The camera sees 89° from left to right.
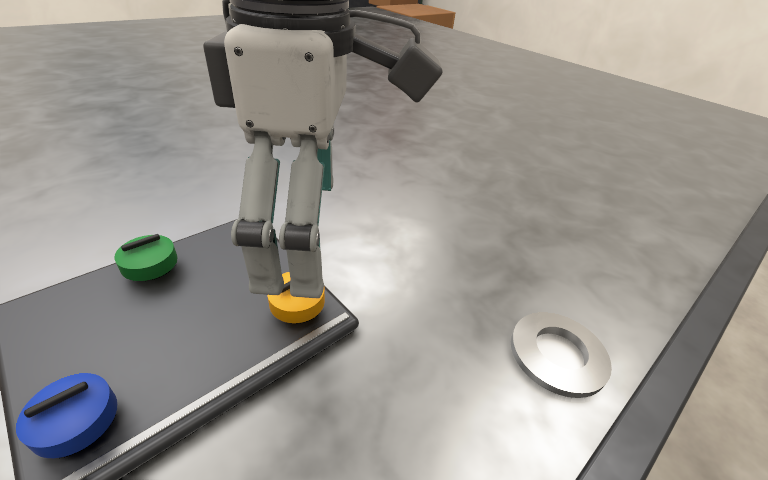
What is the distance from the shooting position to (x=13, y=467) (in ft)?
0.847

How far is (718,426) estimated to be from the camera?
1.242 metres

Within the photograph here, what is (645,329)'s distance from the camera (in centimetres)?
40.9

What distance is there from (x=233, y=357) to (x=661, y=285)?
479 mm

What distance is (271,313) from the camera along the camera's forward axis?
370 mm

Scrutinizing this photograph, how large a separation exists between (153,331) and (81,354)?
0.053 m

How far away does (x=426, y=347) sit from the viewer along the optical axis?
1.215 feet

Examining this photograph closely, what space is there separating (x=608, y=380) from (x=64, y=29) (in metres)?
1.559

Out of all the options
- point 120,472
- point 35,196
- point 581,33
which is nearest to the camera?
point 120,472

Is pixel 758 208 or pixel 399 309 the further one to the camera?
pixel 758 208

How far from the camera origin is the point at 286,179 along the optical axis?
0.585 meters

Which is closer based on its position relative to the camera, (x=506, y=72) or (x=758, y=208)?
(x=758, y=208)

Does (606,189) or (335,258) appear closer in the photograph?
(335,258)

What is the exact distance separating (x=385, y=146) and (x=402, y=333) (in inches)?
16.13

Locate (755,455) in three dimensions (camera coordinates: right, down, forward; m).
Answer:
(1.123, 0.651, 1.179)

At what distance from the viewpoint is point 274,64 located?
19.1 cm

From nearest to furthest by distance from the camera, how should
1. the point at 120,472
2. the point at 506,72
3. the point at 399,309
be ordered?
the point at 120,472
the point at 399,309
the point at 506,72

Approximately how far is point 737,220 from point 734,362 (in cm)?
123.9

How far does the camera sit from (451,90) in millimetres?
971

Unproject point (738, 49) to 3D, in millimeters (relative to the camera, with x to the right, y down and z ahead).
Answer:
(2454, -1319, 2701)

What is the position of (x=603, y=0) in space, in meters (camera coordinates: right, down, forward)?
(1.788, -1.951, 3.178)

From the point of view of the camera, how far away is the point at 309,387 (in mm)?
330

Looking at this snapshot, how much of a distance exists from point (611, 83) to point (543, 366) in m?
1.095
